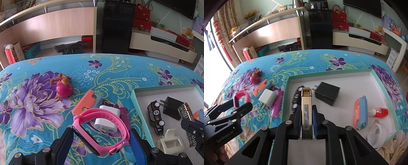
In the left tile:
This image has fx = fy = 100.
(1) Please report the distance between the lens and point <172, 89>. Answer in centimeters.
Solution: The camera is separated from point <172, 89> by 25.9 centimeters.
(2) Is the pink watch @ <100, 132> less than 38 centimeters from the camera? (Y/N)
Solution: Y
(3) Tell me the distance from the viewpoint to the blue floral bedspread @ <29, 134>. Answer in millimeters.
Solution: The camera sees the blue floral bedspread @ <29, 134> at a depth of 155 millimeters.
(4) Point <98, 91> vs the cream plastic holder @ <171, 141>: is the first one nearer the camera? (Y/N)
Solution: N
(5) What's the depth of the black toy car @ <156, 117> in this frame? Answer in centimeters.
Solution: The z-distance from the camera to the black toy car @ <156, 117> is 17.3 centimeters.
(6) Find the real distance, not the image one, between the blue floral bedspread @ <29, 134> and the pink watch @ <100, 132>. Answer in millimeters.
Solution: The straight-line distance between the blue floral bedspread @ <29, 134> and the pink watch @ <100, 132> is 148 millimeters.
